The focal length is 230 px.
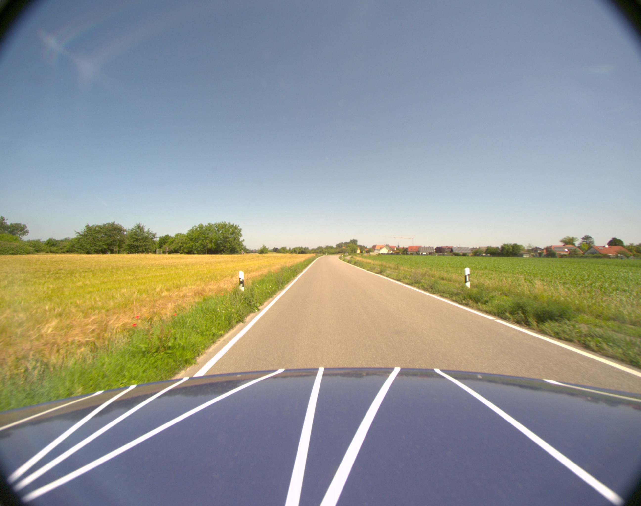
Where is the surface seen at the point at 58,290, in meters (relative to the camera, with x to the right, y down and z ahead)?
(-11.39, 1.52, 9.76)

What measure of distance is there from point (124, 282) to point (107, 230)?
68.2 metres

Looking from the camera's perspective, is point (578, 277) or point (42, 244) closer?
point (578, 277)

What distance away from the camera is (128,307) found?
6.40 metres

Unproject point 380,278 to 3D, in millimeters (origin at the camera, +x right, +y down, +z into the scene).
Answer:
(3833, 1459, 14573)

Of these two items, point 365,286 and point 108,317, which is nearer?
point 108,317

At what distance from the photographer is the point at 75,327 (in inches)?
183

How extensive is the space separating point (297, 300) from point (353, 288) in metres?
3.23

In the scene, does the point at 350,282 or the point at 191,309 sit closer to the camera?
the point at 191,309

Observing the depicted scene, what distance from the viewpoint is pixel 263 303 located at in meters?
7.31

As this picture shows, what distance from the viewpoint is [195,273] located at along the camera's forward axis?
61.4 feet

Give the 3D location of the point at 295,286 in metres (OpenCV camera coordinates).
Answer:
(-1.33, 1.58, 11.35)

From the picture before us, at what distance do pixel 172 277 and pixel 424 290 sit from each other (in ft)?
55.0

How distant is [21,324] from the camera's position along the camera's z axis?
5.02 metres

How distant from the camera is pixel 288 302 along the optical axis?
771 centimetres

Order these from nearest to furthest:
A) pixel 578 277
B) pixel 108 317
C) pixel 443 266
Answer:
pixel 108 317 < pixel 578 277 < pixel 443 266

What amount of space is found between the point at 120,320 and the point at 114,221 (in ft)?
257

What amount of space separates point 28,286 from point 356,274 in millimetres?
17696

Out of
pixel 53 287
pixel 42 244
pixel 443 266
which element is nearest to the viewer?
pixel 53 287

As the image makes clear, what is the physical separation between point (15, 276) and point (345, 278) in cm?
2009

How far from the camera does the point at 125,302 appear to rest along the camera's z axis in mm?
7325

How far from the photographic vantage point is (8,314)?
6.39m

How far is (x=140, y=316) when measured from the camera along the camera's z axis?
5154mm
